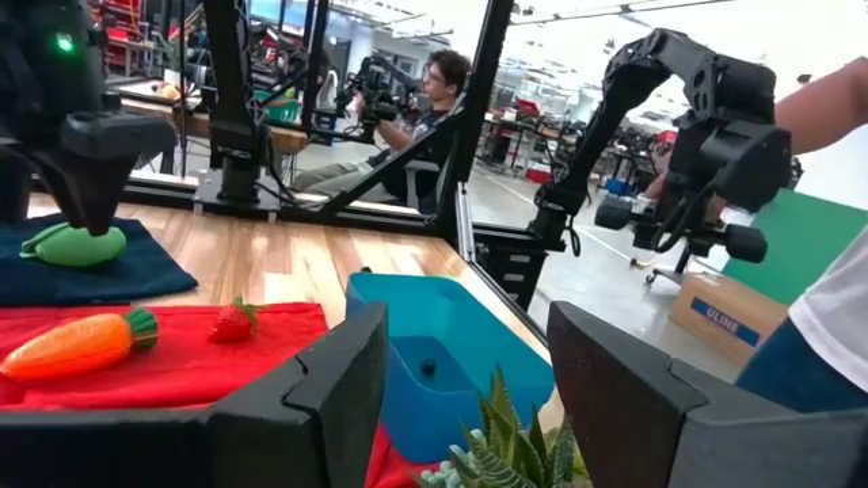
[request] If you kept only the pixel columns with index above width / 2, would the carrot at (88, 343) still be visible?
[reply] No.
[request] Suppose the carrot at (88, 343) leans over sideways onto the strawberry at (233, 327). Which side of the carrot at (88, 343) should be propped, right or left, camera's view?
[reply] Right.
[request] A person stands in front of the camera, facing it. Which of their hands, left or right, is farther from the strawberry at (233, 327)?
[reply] Left.
